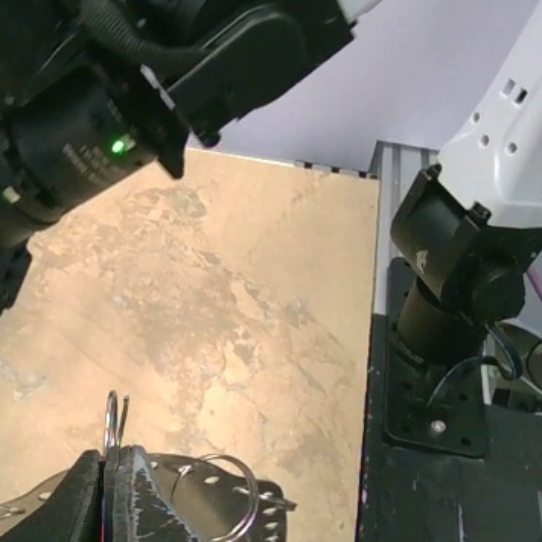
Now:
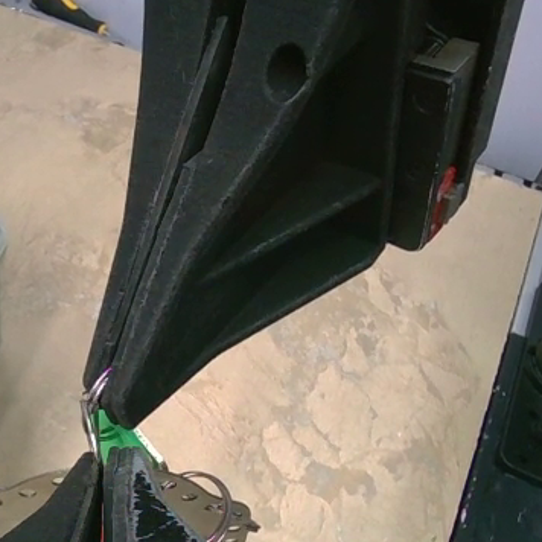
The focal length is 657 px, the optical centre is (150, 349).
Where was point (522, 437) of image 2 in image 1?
[401, 409]
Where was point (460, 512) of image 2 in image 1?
[361, 494]
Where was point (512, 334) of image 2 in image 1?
[375, 315]
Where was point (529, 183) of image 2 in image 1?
[363, 174]
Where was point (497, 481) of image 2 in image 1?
[388, 456]
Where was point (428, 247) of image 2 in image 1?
[284, 249]
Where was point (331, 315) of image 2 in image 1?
[206, 333]
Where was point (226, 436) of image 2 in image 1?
hidden
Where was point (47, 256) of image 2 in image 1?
out of view
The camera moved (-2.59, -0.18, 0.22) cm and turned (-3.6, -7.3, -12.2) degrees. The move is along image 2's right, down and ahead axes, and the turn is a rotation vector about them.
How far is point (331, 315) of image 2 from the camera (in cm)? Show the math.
Same point in image 1: (206, 333)
Lens distortion: small
Without the rotation = (206, 333) rotated by (3.6, 7.3, 12.2) degrees = (298, 313)
Parallax in x = 298 − 331 = -33 px
Pixels from centre = 298 − 150 = 148 px
Depth = (focal length × move right − pixels from centre × move ahead) ÷ parallax = (657 × (-2.59) − 148 × 0.22) ÷ (-33) = (-1701.63 − 32.56) ÷ (-33) = -1734.19 ÷ (-33) = 52.6 cm
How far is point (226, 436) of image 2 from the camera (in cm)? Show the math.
Same point in image 1: hidden, so can't triangulate
Depth ≈ 44.7 cm
